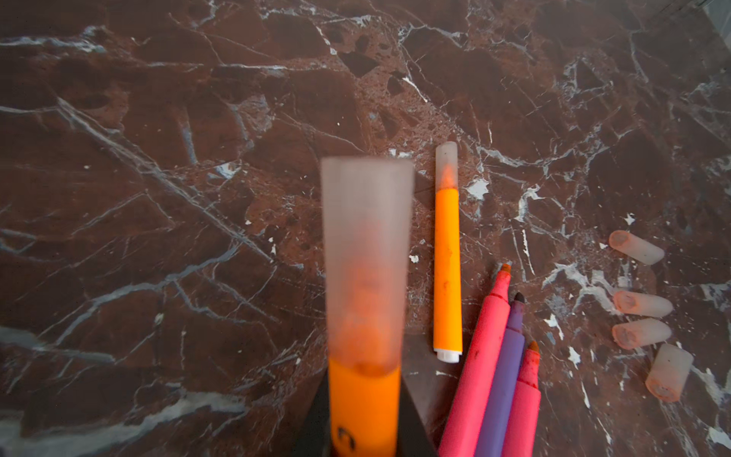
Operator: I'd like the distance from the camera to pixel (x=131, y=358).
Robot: Depth: 11.5 cm.
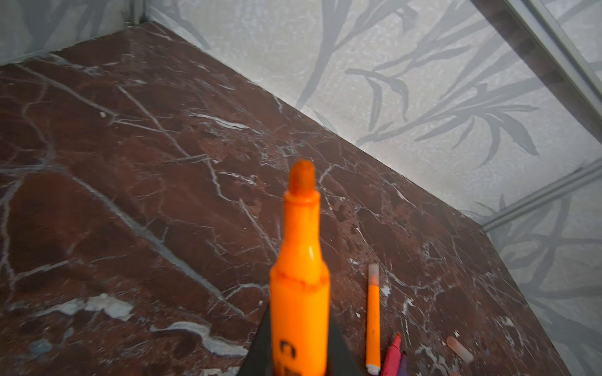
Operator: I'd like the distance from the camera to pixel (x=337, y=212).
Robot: Depth: 38.3 cm.
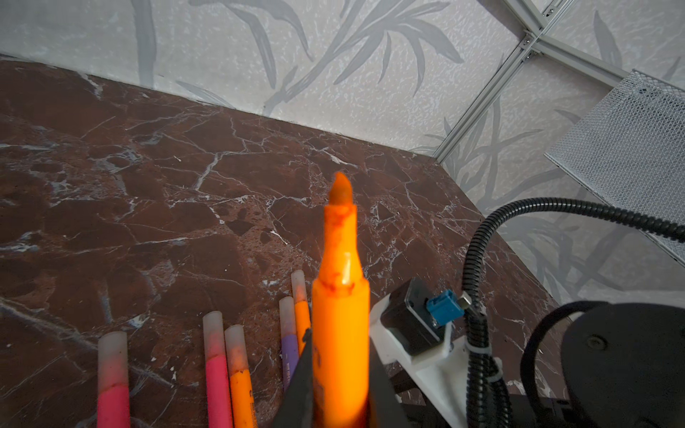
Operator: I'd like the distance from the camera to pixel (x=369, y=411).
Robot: Depth: 6.6 cm.
